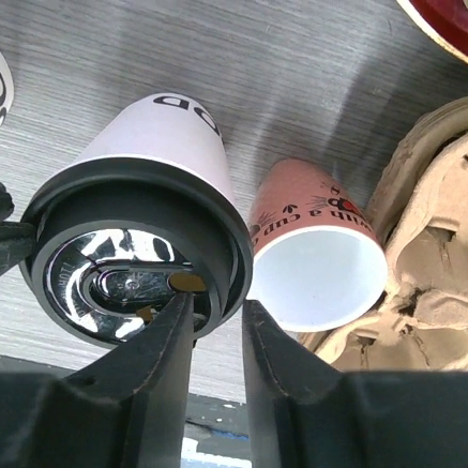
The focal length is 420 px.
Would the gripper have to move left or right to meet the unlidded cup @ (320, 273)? right
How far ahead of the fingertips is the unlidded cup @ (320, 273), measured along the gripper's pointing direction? 2.4 inches
